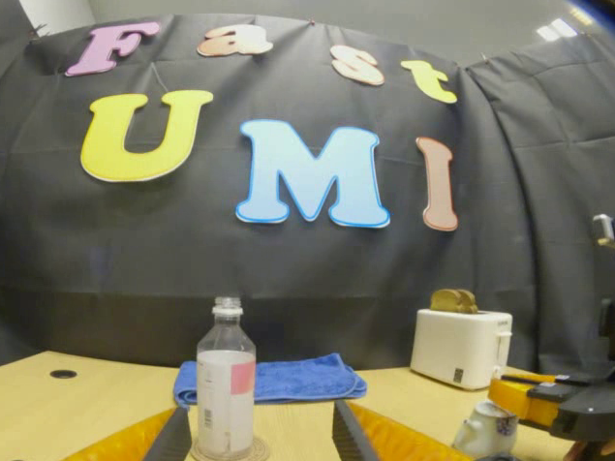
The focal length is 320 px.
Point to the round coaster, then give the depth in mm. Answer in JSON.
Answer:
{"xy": [230, 455], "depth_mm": 232}

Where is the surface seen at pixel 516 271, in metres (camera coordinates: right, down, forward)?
(0.734, 0.123, 0.888)

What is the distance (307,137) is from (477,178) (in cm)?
59.0

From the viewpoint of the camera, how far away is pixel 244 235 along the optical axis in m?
0.67

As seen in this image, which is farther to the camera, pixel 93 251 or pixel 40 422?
pixel 93 251

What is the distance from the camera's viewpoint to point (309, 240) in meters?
0.70

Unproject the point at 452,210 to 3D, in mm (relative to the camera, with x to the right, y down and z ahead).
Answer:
(433, -79, 851)

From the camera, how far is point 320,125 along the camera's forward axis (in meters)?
0.80

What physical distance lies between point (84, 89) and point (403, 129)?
0.97m

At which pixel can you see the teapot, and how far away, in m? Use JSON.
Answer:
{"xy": [488, 430], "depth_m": 0.222}

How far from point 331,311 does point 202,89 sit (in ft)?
2.45

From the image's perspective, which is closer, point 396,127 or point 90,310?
point 90,310

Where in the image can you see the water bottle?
(225, 381)

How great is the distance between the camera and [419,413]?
0.38 metres

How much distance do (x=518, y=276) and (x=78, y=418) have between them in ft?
4.03

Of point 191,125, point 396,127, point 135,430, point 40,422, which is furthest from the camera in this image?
point 396,127

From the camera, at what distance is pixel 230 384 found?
0.825 feet

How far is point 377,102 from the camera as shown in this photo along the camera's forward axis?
887mm

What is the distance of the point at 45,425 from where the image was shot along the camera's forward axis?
0.20 meters

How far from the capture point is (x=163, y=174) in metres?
0.66
